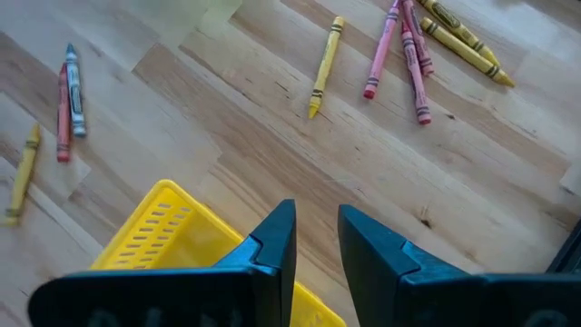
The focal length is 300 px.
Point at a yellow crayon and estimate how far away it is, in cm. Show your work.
Pixel: (315, 101)
Endpoints: (310, 118), (340, 17)
Size in pixels = √((340 - 310)² + (118 - 17)²) = 105 px
Physical size ≈ 9.4 cm
Depth = focal length × physical size / size in pixels = 300 × 9.4 / 105 = 26.9 cm
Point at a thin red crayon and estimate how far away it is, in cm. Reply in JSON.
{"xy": [64, 118], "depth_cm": 26.5}
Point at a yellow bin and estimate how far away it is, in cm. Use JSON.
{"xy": [174, 235], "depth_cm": 24.1}
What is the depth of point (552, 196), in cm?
22.8
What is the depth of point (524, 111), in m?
0.238
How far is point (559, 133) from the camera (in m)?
0.233
